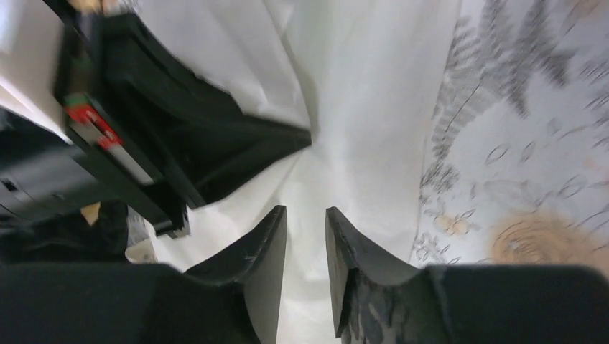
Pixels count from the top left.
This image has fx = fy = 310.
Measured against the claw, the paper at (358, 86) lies right.
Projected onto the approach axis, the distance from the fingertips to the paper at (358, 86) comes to 9 centimeters.
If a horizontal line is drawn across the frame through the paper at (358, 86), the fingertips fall below it.
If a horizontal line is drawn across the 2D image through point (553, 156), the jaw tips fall below it.
